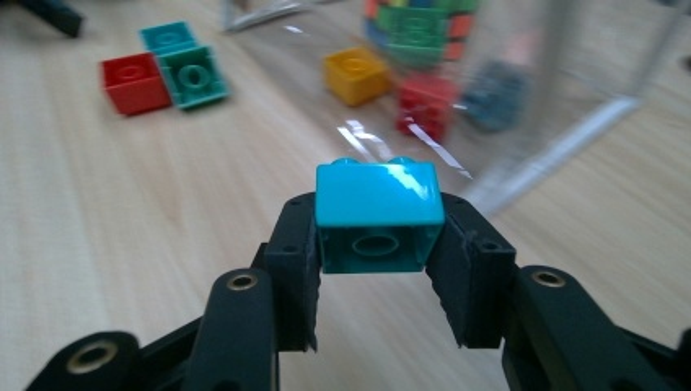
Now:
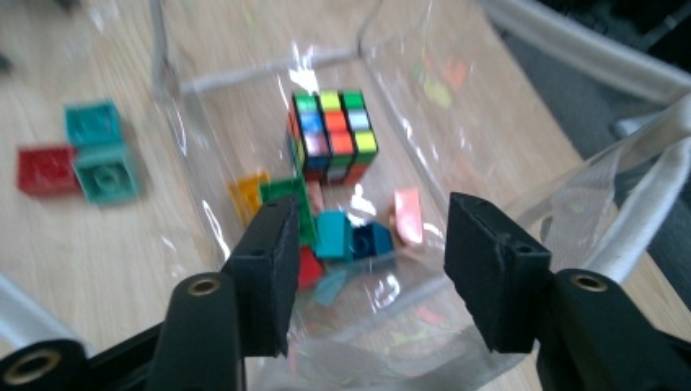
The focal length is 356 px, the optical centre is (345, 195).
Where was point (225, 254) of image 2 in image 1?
[340, 134]
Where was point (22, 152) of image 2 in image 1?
[103, 62]
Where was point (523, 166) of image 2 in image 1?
[625, 28]
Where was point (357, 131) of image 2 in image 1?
out of view
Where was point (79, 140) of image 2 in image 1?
[159, 48]
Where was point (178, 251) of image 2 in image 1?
[285, 139]
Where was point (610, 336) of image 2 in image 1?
on the gripper
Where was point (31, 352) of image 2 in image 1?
on the gripper
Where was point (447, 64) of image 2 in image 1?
out of view
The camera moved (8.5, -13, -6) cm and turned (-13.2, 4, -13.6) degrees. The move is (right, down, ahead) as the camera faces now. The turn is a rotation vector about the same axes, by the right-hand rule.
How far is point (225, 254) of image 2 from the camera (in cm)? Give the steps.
In image 1: (340, 134)
Lens distortion: small
Without the rotation = (340, 134) rotated by (13.2, -4, 13.6) degrees = (340, 43)
Shift in y = 43 − 254 = -211 px
Pixels from centre = 43 − 195 = -152 px
Depth = (focal length × move down − pixels from centre × move ahead) / shift = (356 × (-13) − (-152) × (-6)) / (-211) = (-4628 − 912) / (-211) = -5540 / (-211) = 26.3 cm
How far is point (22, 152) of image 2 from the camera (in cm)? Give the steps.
In image 1: (103, 62)
Lens distortion: small
Without the rotation = (103, 62) rotated by (13.2, -4, 13.6) degrees = (82, -125)
Shift in y = -125 − 152 = -277 px
Pixels from centre = -125 − 195 = -320 px
Depth = (focal length × move down − pixels from centre × move ahead) / shift = (356 × (-13) − (-320) × (-6)) / (-277) = (-4628 − 1920) / (-277) = -6548 / (-277) = 23.6 cm
